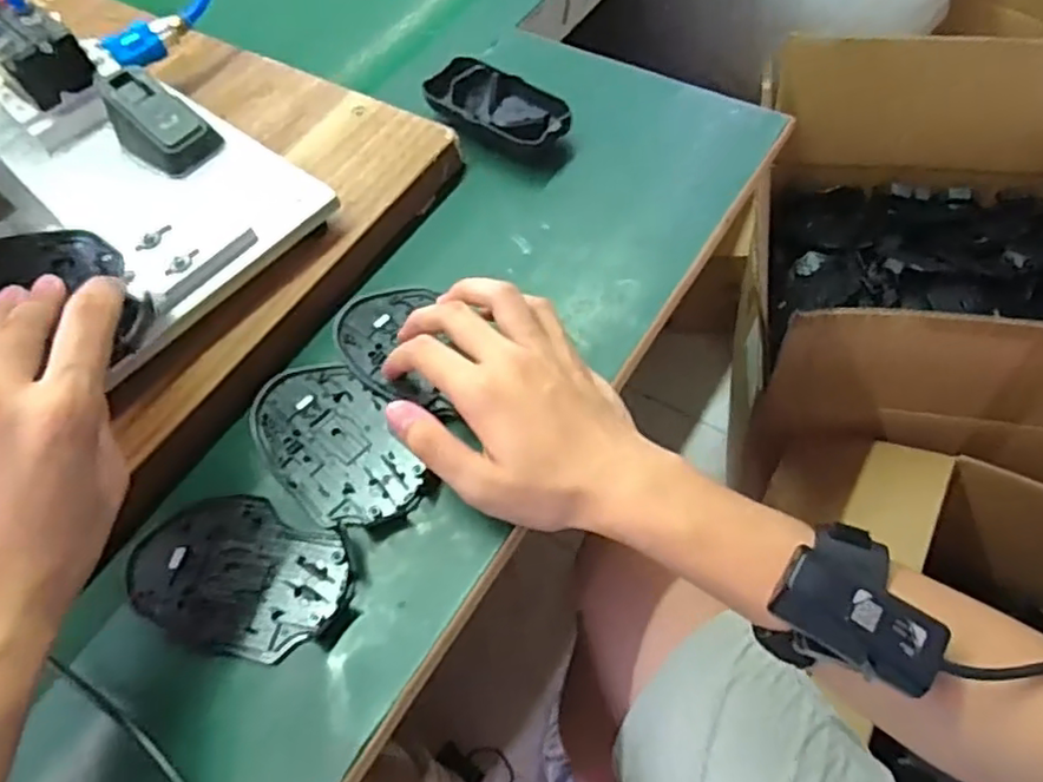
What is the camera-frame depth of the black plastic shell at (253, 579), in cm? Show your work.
Edges: (124, 579), (354, 579)
Actual size across the line of sight ≈ 11.7 cm
Apparent size = 354 - 124 = 230 px
Focal length ≈ 740 px
Depth = focal length × actual size / apparent size = 740 × 11.7 / 230 = 37.6 cm
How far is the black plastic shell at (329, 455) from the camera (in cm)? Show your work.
Edges: (287, 370), (380, 525)
Actual size across the line of sight ≈ 10.1 cm
Apparent size = √((380 - 287)² + (525 - 370)²) = 181 px
Depth = focal length × actual size / apparent size = 740 × 10.1 / 181 = 41.3 cm
